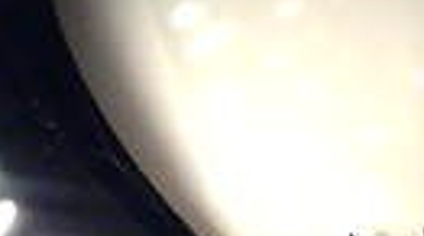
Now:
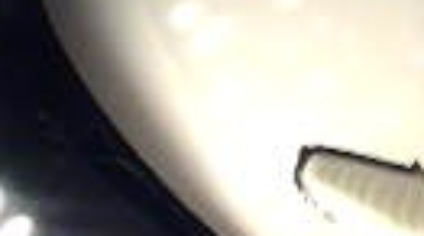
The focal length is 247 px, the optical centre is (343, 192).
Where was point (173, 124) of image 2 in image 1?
[163, 123]
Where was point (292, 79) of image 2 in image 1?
[286, 89]
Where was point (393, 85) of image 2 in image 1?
[382, 103]
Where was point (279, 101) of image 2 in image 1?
[272, 110]
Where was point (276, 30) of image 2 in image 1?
[274, 41]
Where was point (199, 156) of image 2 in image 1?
[186, 157]
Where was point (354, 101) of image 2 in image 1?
[344, 115]
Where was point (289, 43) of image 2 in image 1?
[286, 54]
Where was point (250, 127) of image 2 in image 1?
[241, 133]
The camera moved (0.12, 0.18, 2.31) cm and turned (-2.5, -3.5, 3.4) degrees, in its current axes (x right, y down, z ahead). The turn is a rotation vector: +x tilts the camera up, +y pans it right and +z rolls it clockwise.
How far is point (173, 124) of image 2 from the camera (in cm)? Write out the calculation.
In image 1: (163, 123)
Lens distortion: too large to triangulate
Depth by eye ≈ 146.5 cm
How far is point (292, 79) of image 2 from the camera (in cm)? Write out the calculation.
In image 1: (286, 89)
Lens distortion: too large to triangulate
Depth by eye ≈ 89.1 cm
